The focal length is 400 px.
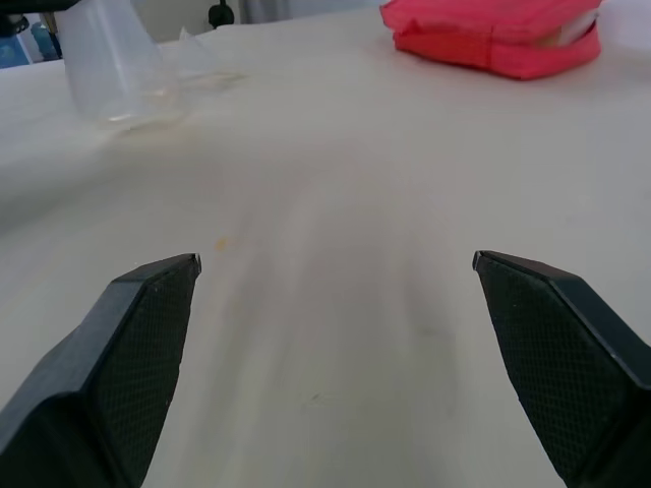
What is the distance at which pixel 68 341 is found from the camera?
61 millimetres

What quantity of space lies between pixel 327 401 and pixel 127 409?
0.103 m

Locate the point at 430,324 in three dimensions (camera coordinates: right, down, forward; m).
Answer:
(0.050, 0.038, 0.179)

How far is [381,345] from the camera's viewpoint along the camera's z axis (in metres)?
0.173

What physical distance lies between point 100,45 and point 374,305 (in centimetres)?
34.4

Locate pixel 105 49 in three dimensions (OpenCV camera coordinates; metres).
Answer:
(-0.192, -0.173, 0.360)

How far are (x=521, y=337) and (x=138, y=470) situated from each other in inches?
2.93

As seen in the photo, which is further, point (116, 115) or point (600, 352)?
point (116, 115)

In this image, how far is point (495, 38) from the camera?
0.446 meters

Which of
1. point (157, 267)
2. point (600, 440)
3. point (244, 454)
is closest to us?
point (600, 440)

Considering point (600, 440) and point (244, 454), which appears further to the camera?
point (244, 454)

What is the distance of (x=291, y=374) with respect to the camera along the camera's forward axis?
0.165 m

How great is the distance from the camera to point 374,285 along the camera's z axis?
7.97 inches

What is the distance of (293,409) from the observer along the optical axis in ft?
0.500

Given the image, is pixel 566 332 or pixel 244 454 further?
pixel 244 454

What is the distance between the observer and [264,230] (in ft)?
0.808

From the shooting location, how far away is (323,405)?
6.01 inches

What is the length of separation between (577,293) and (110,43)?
0.415 m

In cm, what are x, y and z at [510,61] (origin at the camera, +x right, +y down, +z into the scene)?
(21.7, -20.2, 44.9)

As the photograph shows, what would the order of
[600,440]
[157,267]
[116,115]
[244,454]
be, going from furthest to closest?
[116,115] > [244,454] > [157,267] > [600,440]

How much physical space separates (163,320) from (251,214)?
0.187 metres

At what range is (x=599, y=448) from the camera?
0.061m

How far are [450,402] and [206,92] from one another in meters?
0.440
